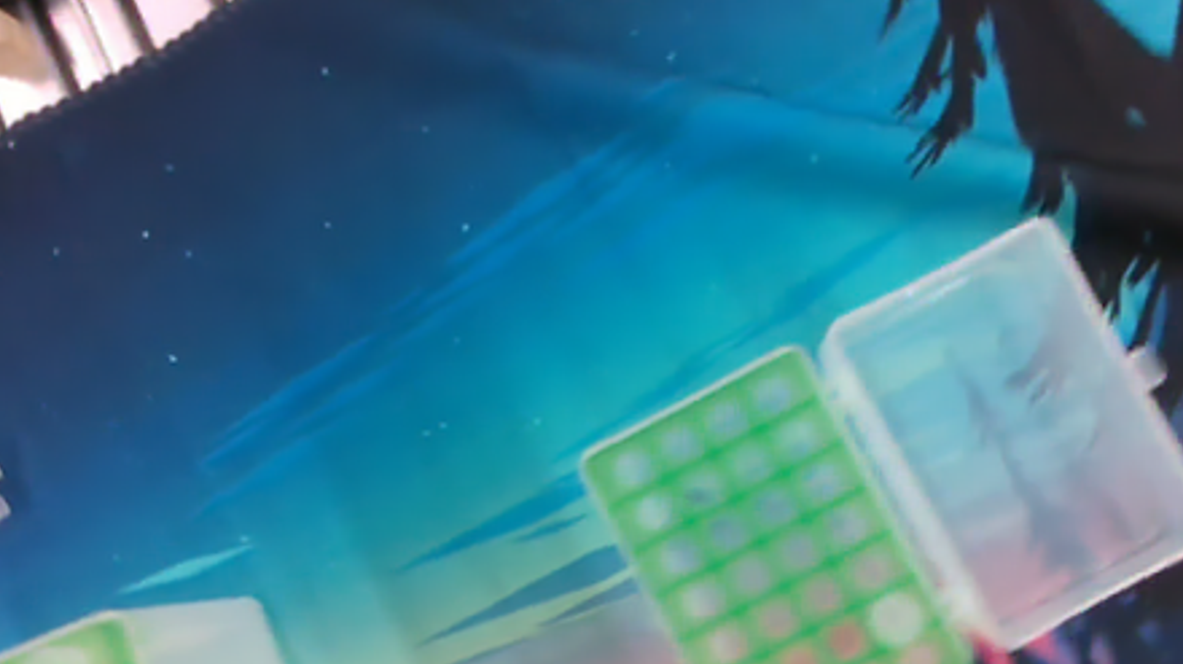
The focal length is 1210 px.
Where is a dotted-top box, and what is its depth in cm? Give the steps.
Position in the image: (738, 498)
Edges: (667, 621), (882, 504)
Size in pixels = √((882 − 667)² + (621 − 504)²) = 245 px
Actual size ≈ 8.2 cm
Depth = focal length × actual size ÷ size in pixels = 1210 × 8.2 ÷ 245 = 40.5 cm
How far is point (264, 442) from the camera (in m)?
0.56
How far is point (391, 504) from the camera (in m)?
0.55
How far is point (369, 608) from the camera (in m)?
0.55
